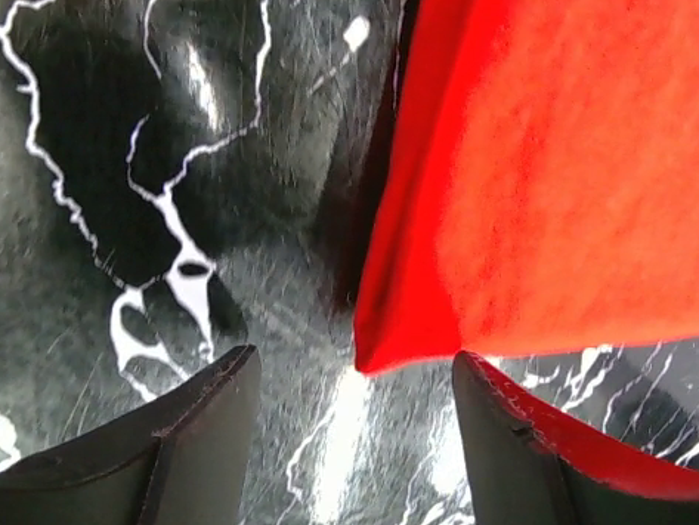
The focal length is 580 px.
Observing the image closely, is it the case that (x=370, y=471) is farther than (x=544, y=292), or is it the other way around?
(x=370, y=471)

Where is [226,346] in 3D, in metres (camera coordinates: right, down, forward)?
(-0.033, 0.023, 0.154)

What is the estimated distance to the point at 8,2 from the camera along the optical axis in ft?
0.335

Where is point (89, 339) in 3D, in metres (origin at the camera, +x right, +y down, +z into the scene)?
(-0.062, 0.018, 0.138)

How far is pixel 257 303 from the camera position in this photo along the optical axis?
15.2cm

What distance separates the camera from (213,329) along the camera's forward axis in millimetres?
150

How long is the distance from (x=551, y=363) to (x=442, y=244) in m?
0.105

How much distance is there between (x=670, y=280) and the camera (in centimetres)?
17.3

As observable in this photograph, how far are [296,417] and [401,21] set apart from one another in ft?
0.380

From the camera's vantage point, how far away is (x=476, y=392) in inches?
4.93

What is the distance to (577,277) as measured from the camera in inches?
6.23

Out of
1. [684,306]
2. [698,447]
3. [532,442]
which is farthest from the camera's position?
[698,447]

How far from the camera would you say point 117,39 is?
4.38 inches

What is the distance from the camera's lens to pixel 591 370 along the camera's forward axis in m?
0.230

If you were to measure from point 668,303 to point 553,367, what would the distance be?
55mm

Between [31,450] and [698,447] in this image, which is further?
[698,447]

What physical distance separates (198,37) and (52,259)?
0.185 feet

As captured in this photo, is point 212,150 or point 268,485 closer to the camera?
point 212,150

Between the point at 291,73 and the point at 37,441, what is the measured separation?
0.111 meters

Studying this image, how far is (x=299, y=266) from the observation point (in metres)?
0.151

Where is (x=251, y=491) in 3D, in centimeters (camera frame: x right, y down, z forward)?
(-3.2, 7.6, 18.7)

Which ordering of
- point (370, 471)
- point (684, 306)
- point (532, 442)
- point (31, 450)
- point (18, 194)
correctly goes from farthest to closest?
point (370, 471), point (684, 306), point (31, 450), point (18, 194), point (532, 442)

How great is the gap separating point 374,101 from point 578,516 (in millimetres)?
100
